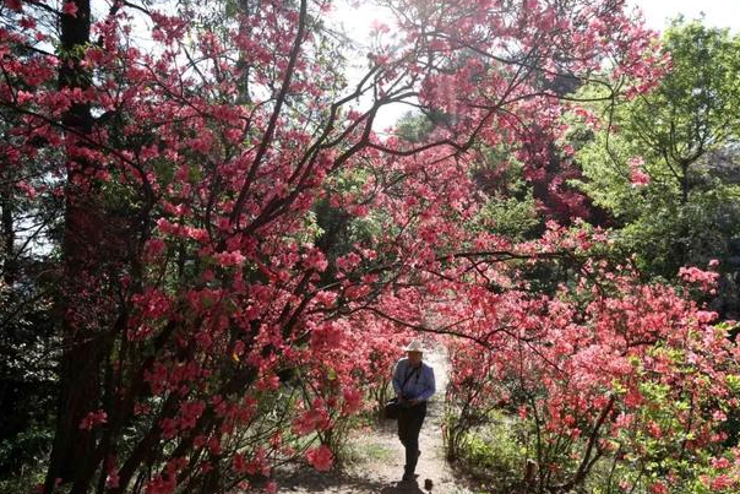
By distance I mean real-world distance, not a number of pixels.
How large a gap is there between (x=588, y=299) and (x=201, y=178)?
27.8 feet

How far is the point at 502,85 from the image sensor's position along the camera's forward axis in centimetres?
426

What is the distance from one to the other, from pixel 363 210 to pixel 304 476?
3.58 meters

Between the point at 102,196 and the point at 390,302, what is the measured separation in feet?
14.7

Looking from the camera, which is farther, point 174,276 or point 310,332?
point 174,276

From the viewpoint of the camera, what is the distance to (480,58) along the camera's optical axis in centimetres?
426

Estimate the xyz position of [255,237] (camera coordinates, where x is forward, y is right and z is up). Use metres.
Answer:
(3.36, -0.66, 0.06)

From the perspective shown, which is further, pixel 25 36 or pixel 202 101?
pixel 25 36

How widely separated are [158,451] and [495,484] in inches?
160

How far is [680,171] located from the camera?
613 inches

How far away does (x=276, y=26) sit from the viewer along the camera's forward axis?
14.1 ft

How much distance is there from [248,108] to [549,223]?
11.6 ft

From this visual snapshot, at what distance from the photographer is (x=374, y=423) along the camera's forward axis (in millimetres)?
8918

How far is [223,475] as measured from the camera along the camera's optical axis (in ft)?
10.6

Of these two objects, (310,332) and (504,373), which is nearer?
(310,332)

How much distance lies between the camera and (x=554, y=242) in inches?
231

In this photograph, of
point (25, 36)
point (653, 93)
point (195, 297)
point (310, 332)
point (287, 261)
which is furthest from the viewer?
point (653, 93)

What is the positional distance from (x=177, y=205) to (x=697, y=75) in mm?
15083

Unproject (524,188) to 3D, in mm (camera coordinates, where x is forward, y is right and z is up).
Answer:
(21706, 5825, 2210)

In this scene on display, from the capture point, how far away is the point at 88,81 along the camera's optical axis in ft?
16.0

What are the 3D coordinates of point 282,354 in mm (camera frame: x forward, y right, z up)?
(3226, -486, -599)

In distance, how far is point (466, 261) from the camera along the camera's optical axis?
5.12 metres

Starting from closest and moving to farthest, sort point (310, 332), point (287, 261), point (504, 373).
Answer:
point (310, 332) → point (287, 261) → point (504, 373)
